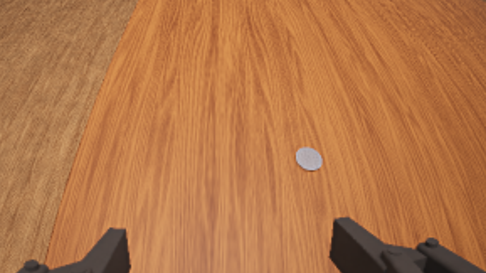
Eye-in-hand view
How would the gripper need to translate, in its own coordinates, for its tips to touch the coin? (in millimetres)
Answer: 64 millimetres right, then 11 millimetres up, then 103 millimetres forward
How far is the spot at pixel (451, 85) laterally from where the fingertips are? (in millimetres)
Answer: 299 millimetres right
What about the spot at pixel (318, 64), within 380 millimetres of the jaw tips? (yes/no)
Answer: yes
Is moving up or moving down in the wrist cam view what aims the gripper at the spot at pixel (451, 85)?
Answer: up
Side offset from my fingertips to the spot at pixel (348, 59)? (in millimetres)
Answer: 147 millimetres right
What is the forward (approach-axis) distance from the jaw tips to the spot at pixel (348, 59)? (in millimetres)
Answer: roughly 205 millimetres
